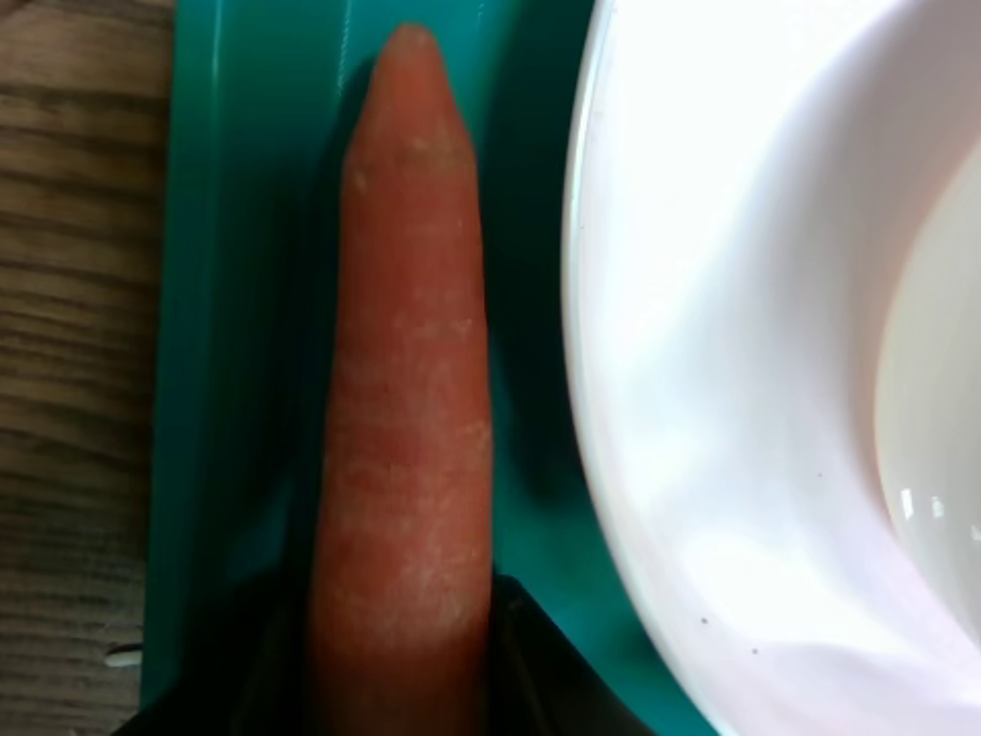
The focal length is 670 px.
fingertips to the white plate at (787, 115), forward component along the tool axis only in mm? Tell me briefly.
About 17 millimetres along the axis.
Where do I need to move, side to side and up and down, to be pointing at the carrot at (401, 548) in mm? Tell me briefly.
Approximately 2 millimetres right and 24 millimetres up.
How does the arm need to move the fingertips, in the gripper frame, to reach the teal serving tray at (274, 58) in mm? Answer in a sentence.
Move 12 millimetres left, 71 millimetres up and 10 millimetres forward.
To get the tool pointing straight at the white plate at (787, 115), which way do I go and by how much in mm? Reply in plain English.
50 millimetres right and 65 millimetres up in the end effector's frame.
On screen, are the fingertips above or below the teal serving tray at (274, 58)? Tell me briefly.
In the image, the fingertips are below the teal serving tray at (274, 58).
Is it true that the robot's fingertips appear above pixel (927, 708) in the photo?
Yes.
